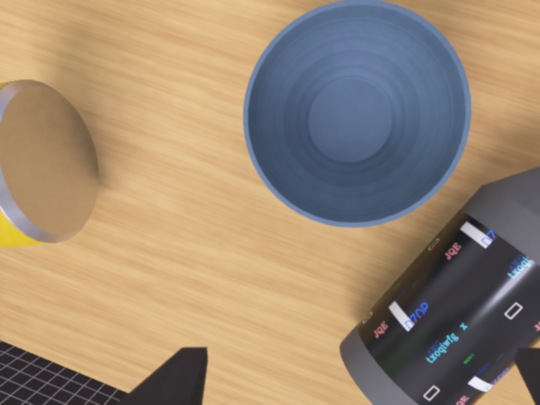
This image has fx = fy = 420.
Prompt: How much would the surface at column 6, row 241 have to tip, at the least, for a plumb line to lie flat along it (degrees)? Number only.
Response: 30

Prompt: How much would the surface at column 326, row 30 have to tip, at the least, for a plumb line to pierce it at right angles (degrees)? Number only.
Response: 59

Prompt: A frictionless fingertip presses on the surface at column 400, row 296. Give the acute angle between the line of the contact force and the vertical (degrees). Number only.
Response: 71

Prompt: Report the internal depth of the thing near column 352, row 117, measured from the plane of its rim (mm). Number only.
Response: 39

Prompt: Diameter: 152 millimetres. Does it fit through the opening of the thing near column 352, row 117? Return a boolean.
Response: false

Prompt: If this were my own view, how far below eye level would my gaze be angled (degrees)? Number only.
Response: 78

